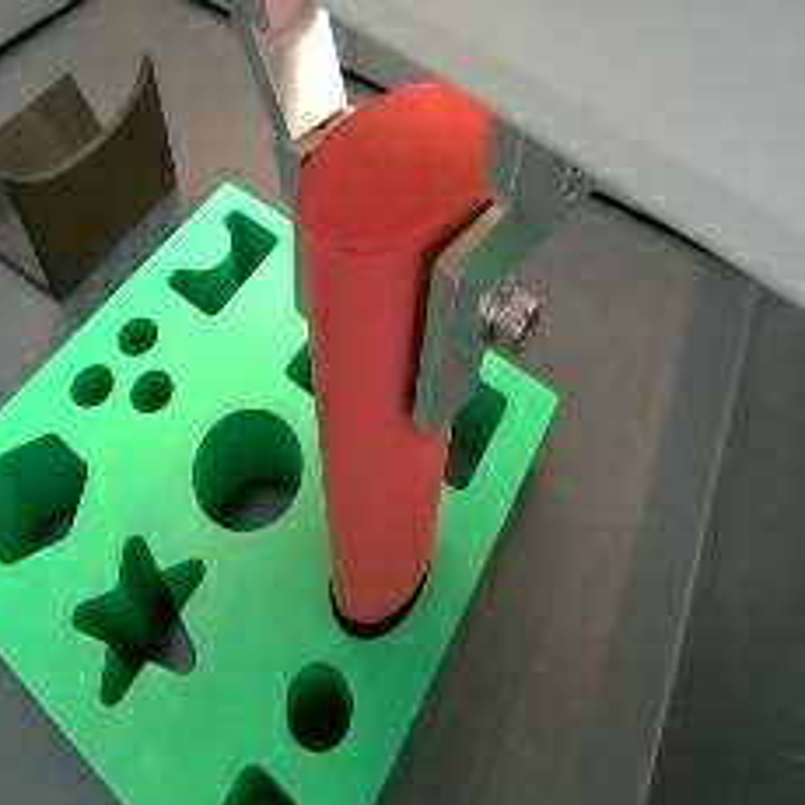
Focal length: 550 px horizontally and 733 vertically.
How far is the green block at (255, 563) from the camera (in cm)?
25.1
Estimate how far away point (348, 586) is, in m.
0.212
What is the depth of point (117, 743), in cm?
21.0
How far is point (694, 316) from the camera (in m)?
0.377
